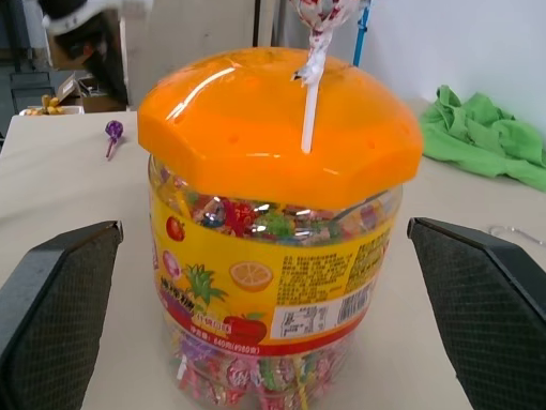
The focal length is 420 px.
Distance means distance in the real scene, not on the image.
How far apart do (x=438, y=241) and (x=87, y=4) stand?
383mm

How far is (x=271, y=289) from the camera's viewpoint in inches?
7.94

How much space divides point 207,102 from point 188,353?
0.504 ft

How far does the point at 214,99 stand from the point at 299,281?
3.63 inches

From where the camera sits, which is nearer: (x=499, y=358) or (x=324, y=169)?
(x=499, y=358)

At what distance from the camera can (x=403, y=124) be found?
0.641 feet

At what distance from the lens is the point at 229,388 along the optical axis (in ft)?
0.84

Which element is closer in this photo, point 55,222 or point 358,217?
point 358,217

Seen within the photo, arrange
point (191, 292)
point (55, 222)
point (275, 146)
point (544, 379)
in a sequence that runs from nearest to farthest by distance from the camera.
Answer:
point (544, 379) → point (275, 146) → point (191, 292) → point (55, 222)

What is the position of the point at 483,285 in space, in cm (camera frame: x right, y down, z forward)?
(3.7, 1.4, 7.6)

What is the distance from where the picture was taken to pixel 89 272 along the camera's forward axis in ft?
0.26

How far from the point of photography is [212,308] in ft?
0.71

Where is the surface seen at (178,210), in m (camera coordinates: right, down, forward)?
(-0.046, 0.003, 0.200)

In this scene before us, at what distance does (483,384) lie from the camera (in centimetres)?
7.5

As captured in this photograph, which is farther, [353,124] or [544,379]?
[353,124]

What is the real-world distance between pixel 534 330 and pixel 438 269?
2.9 cm

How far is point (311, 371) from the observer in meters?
0.25

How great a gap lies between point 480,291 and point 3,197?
1.671ft

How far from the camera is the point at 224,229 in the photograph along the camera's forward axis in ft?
0.62

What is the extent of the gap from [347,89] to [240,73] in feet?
0.17

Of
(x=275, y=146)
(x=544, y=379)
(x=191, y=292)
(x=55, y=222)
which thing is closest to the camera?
(x=544, y=379)

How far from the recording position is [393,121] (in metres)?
0.19

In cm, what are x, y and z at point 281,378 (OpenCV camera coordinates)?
(0.4, 10.1, 24.7)
